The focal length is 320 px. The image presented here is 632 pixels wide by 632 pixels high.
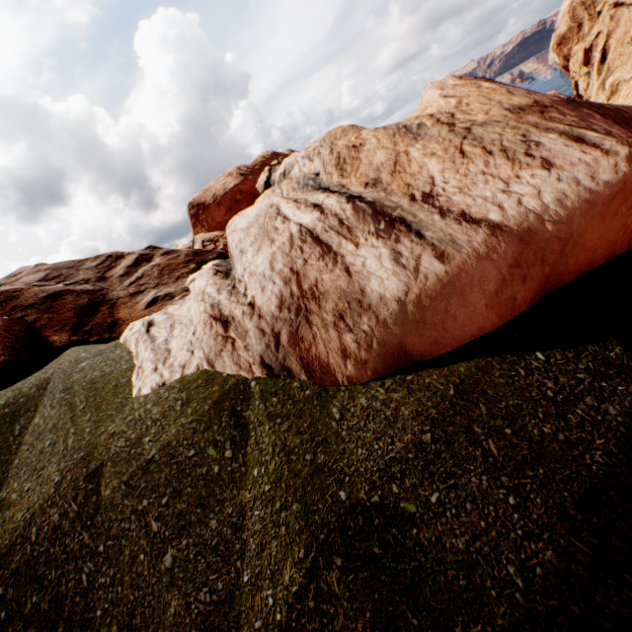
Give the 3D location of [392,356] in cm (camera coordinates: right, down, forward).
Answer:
(81, 43, 334)

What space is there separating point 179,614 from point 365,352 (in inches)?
109

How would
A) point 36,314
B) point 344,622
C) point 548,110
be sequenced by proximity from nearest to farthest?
point 344,622, point 548,110, point 36,314

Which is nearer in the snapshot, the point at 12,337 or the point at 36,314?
the point at 12,337

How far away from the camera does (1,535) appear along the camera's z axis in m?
3.46

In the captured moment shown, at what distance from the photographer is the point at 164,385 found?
406cm

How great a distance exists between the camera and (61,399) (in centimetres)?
431

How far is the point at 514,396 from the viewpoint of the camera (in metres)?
2.94

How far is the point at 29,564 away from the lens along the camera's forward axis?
3.19m

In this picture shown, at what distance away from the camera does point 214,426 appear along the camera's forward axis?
3457mm

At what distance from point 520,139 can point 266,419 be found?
4562 millimetres

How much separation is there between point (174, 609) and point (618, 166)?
19.8 ft

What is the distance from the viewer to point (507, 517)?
96.3 inches

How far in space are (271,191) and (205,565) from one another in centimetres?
612

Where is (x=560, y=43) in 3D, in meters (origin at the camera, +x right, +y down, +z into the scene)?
(31.69, -35.27, 40.97)

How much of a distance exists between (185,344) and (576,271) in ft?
16.0

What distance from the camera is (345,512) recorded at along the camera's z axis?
8.55 feet

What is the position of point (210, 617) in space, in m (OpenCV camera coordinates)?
(-0.85, 2.43, 2.55)

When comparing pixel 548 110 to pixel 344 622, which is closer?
pixel 344 622

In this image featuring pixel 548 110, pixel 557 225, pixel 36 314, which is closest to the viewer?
pixel 557 225

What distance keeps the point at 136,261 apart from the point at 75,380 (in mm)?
3774

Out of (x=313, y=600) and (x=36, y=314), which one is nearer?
(x=313, y=600)

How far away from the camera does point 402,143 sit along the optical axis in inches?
196
